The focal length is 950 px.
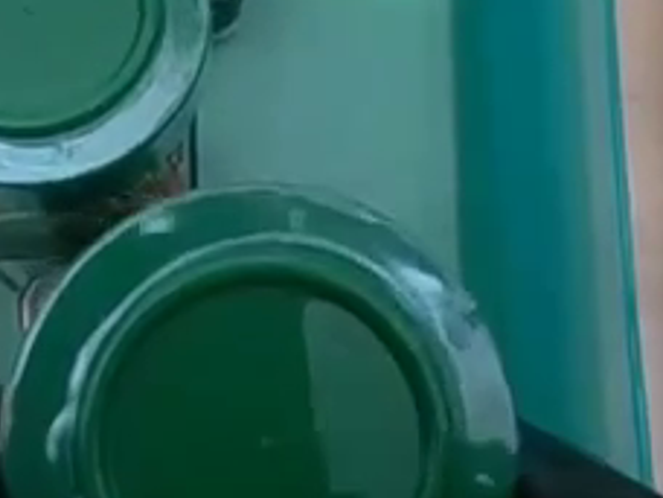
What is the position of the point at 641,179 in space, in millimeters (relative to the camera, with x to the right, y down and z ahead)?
(71, -16, 241)

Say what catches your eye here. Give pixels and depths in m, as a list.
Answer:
- teal plastic bin [533,80]: 0.206 m
- green-lidded spice jar [263,441]: 0.079 m

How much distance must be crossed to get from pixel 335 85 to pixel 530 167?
0.172ft

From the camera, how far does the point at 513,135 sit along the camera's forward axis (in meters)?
0.21

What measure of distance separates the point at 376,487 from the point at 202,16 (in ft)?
0.21

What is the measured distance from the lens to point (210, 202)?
8.3 cm

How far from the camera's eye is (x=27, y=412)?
0.08 meters

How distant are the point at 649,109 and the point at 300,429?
7.43 inches

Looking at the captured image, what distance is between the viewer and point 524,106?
0.21 m

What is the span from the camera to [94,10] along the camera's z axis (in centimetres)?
11.2

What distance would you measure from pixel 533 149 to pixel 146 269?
5.50 inches

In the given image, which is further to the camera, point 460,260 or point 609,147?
point 460,260

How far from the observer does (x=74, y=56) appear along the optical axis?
0.364 ft

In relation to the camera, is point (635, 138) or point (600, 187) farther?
point (635, 138)

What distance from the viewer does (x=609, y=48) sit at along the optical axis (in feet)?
0.61

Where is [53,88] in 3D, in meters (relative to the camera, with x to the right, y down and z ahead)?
(-0.034, -0.019, 0.110)

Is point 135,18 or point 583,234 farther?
point 583,234

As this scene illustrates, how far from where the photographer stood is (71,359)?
0.08 m
